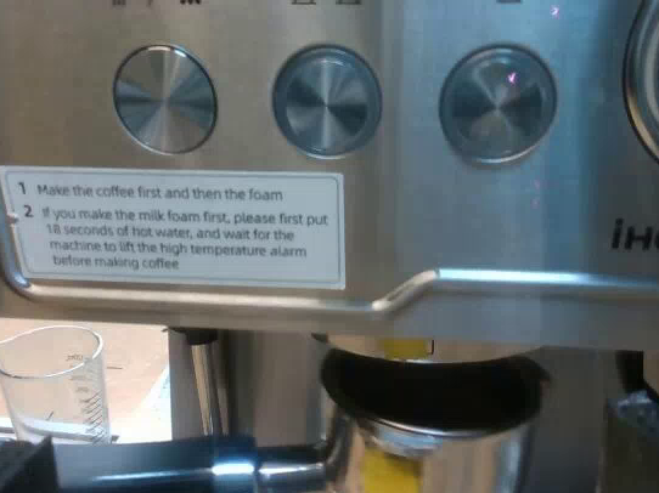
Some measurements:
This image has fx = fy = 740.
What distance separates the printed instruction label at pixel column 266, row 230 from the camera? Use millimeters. roughly 151 mm
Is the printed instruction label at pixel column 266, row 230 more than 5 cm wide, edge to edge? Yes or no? no
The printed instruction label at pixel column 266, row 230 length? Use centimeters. roughly 7.0 cm
